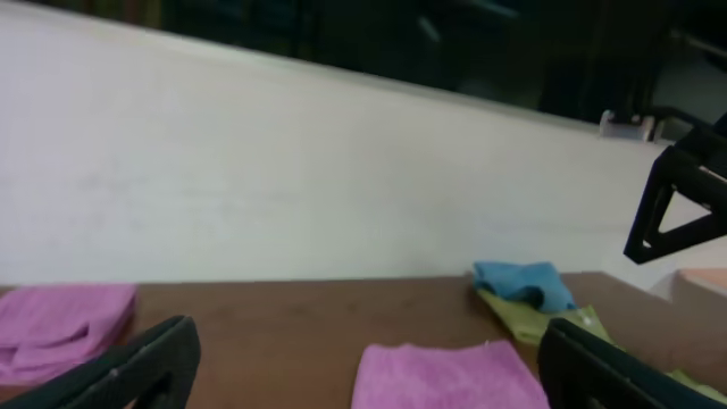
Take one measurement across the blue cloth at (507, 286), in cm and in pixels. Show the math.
Physical size ≈ 17.5 cm
Endpoints: (474, 286), (565, 288)
Size in the image = sqrt((565 - 474)^2 + (288 - 286)^2) = 91 px
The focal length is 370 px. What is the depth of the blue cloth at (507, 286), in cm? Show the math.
Depth = focal length * physical size / size in the image = 370 * 17.5 / 91 = 71.2 cm
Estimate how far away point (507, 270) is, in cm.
76.0
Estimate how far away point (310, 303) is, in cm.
59.6
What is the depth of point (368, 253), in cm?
73.3
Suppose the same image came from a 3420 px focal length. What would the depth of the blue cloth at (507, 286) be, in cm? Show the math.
Depth = focal length * physical size / size in the image = 3420 * 17.5 / 91 = 657.7 cm
